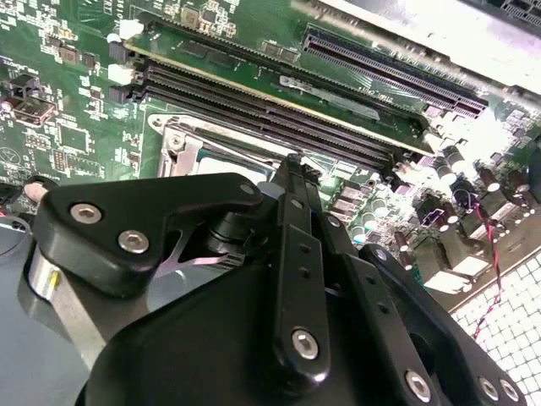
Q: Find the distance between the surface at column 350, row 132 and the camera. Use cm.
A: Close to 17.3 cm.
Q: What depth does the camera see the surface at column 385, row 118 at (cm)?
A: Around 15.3 cm.
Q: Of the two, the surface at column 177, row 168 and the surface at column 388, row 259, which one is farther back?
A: The surface at column 177, row 168 is further.
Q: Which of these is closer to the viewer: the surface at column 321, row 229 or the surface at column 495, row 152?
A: The surface at column 321, row 229, I think.
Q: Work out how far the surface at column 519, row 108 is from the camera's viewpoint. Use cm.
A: Estimated at 16.1 cm.
